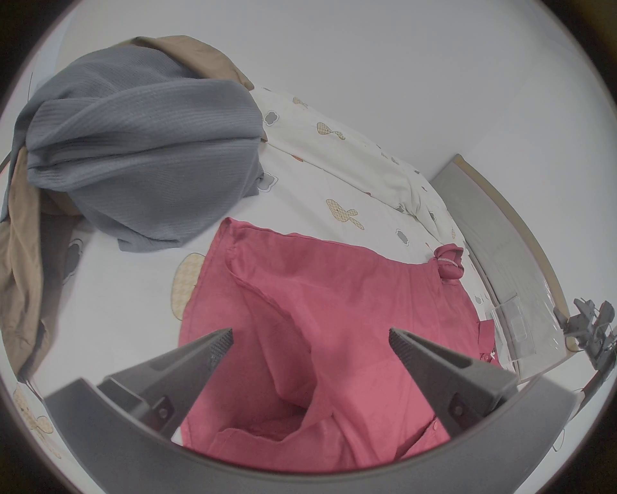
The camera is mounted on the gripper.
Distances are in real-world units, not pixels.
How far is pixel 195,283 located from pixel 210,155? 10.4 cm.
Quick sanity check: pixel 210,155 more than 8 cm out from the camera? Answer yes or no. Yes.
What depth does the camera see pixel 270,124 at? 37.0 cm.
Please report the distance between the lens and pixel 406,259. 31.4 cm.
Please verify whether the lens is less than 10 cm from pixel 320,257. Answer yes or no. No.
